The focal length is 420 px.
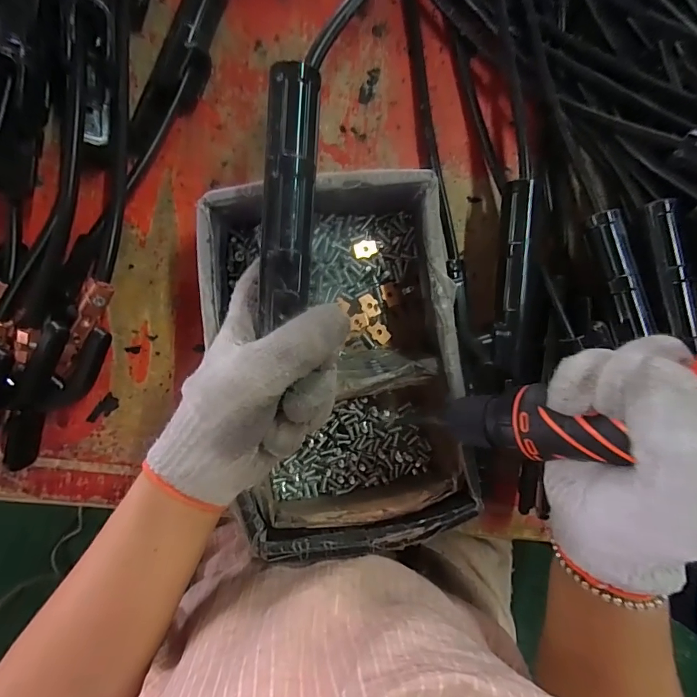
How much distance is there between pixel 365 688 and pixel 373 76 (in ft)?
1.34

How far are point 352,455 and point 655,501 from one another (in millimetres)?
213

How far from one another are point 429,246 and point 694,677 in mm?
1765

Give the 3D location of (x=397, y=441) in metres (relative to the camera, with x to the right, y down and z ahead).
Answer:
(0.040, 0.077, 0.344)

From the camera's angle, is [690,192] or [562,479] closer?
[562,479]

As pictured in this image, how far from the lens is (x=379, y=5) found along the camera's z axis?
36.0 cm

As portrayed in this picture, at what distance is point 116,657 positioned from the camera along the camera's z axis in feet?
0.73

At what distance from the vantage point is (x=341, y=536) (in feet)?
0.95

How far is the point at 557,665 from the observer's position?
0.25 m

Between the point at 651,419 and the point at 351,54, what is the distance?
0.36 metres

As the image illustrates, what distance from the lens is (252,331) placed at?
24.5 cm

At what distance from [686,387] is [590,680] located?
0.639ft

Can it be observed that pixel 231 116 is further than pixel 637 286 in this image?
Yes

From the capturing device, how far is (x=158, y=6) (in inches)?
13.06

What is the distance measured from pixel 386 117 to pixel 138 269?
0.788ft

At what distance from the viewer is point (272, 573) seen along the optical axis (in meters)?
0.27

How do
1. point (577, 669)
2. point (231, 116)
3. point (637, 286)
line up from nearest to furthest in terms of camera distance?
point (577, 669) → point (637, 286) → point (231, 116)

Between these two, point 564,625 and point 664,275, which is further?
point 664,275

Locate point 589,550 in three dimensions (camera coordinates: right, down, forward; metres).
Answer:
(0.118, 0.099, 0.204)

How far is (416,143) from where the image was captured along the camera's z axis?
360mm

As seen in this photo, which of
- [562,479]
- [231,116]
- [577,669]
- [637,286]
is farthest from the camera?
[231,116]

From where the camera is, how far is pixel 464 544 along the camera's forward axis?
423 mm

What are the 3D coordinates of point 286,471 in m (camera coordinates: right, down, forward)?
(-0.049, 0.096, 0.326)
